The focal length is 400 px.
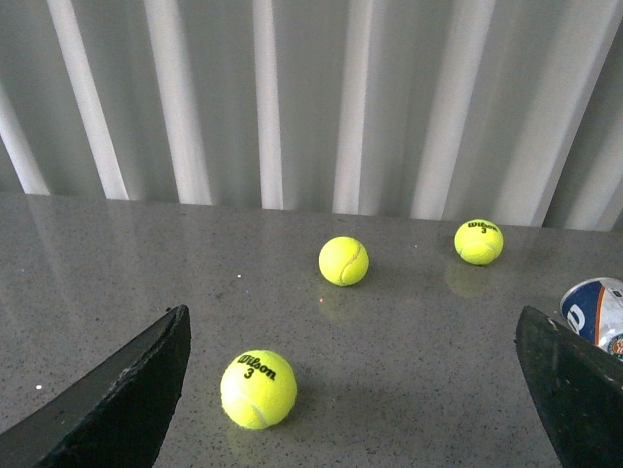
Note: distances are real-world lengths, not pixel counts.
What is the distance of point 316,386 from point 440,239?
373mm

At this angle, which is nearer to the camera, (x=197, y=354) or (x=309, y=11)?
(x=197, y=354)

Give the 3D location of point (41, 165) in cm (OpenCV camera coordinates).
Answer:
(-50.1, -12.7, 73.8)

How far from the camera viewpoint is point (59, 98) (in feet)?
2.209

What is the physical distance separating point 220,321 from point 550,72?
23.25 inches

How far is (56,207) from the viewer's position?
0.719 meters

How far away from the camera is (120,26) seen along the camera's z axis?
60.6 cm

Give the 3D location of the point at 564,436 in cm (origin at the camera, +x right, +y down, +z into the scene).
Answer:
(5.3, 4.2, 8.2)

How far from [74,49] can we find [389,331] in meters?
0.611

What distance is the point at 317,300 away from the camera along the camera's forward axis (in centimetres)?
52.1

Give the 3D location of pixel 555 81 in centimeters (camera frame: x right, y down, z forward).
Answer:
(36.5, -22.8, 59.3)

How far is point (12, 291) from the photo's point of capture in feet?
1.691

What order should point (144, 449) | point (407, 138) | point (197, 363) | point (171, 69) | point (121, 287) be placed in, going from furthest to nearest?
point (407, 138), point (171, 69), point (121, 287), point (197, 363), point (144, 449)

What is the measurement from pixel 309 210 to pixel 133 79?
1.205 feet

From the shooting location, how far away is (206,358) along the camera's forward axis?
1.415ft

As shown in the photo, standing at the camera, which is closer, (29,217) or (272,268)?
(272,268)

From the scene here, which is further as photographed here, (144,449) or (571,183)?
(571,183)

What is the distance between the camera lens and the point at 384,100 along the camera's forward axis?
617 millimetres

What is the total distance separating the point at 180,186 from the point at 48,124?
0.828 feet

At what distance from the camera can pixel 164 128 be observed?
0.686 metres

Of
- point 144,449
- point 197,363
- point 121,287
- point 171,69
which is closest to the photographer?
point 144,449

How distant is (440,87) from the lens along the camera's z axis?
0.612 meters

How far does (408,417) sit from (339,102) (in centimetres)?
46.1
